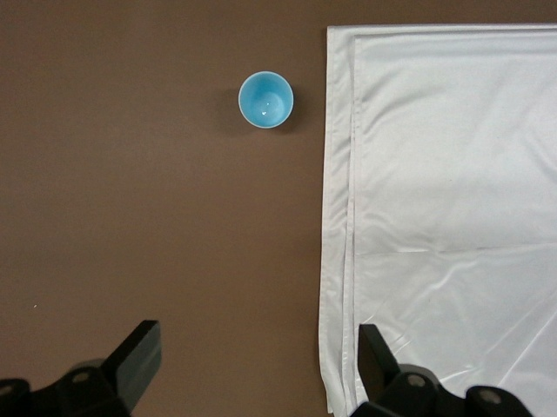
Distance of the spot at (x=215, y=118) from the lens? 550 millimeters
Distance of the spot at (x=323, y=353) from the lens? 607 millimeters
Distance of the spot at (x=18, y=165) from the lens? 562 millimeters
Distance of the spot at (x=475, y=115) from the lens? 545 millimeters
